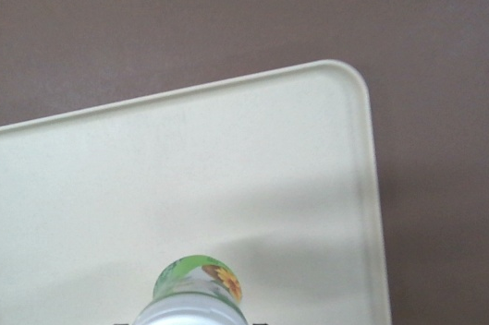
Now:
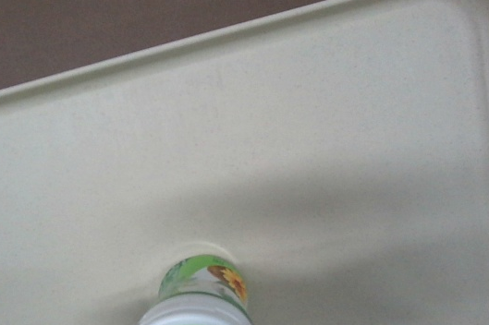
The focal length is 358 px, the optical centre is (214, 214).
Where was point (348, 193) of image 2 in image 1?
[265, 195]
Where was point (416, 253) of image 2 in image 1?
[309, 237]
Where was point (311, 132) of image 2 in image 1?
[242, 155]
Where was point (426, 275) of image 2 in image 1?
[315, 252]
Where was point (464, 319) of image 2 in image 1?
[339, 282]
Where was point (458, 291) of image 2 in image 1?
[336, 263]
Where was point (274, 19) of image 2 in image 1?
[220, 82]
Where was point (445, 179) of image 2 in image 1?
[328, 190]
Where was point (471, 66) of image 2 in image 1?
[345, 119]
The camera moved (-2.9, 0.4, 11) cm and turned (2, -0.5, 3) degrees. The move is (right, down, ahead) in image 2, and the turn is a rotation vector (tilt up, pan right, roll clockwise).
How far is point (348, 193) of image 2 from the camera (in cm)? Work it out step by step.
Same point in image 1: (265, 195)
Lens distortion: small
Without the rotation = (265, 195) rotated by (-2, 0.5, -3) degrees = (267, 205)
Parallax in x = 267 - 348 = -81 px
Pixels from centre = 267 - 214 = 53 px
Depth = (focal length × move right - pixels from centre × move ahead) / parallax = (358 × (-2.9) - 53 × 11) / (-81) = (-1038.2 - 583) / (-81) = -1621.2 / (-81) = 20.0 cm
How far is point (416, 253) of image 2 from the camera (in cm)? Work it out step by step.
Same point in image 1: (309, 237)
Lens distortion: small
Without the rotation = (309, 237) rotated by (-2, 0.5, -3) degrees = (314, 245)
Parallax in x = 314 - 416 = -102 px
Pixels from centre = 314 - 214 = 100 px
Depth = (focal length × move right - pixels from centre × move ahead) / parallax = (358 × (-2.9) - 100 × 11) / (-102) = (-1038.2 - 1100) / (-102) = -2138.2 / (-102) = 21.0 cm
